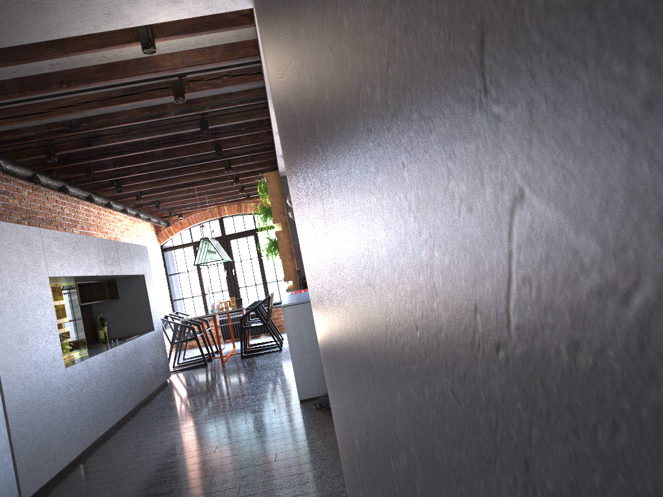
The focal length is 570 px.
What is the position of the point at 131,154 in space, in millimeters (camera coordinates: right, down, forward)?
(-2240, -1087, 6417)

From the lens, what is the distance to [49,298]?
4365 millimetres

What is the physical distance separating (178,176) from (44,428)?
4.22m

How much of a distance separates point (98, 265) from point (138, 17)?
3416 mm

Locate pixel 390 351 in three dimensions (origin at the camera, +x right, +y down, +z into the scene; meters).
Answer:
(0.04, 0.06, 0.35)

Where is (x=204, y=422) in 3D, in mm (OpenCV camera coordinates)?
(-1063, 1427, 4798)

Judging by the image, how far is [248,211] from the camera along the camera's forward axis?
437 inches

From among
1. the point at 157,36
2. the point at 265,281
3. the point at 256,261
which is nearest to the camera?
the point at 157,36

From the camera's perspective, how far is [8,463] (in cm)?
265

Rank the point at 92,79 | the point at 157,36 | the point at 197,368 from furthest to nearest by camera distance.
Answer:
the point at 197,368 → the point at 92,79 → the point at 157,36

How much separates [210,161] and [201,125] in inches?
64.9

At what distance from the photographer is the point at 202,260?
855 centimetres

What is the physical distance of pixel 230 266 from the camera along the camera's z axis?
1134 cm

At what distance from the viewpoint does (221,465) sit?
3575 millimetres

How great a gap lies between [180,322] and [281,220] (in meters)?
2.78

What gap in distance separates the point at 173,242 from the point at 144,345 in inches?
221

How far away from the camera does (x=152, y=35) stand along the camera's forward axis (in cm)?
335

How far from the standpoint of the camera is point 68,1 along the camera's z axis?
8.03 feet

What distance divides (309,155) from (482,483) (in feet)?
2.03

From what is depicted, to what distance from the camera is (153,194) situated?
8.48 metres

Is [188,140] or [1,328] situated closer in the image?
[1,328]

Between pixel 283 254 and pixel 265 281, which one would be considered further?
pixel 265 281

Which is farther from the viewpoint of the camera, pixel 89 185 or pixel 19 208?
pixel 89 185
